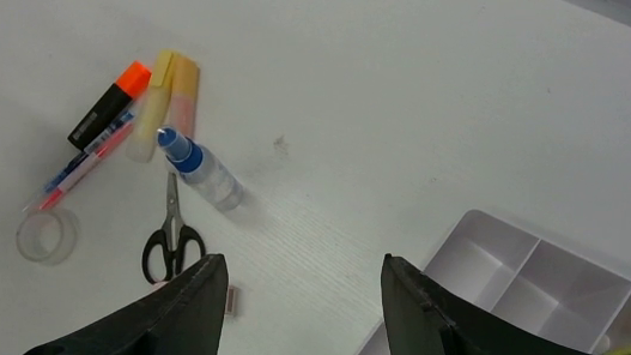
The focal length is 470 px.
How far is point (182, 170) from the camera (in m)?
0.345
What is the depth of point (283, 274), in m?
0.406
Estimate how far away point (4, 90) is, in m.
0.511
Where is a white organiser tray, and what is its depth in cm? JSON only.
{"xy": [538, 286], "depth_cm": 36.4}
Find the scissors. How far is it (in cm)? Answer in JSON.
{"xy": [163, 238], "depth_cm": 42.8}
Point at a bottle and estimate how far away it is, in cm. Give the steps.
Position in the image: (194, 162)
Edges: (184, 181), (211, 154)
Size in pixels = √((211 − 184)² + (181 − 154)²) = 38 px
Real size ≈ 2.9 cm
Depth = focal length × real size / size in pixels = 470 × 2.9 / 38 = 35.9 cm
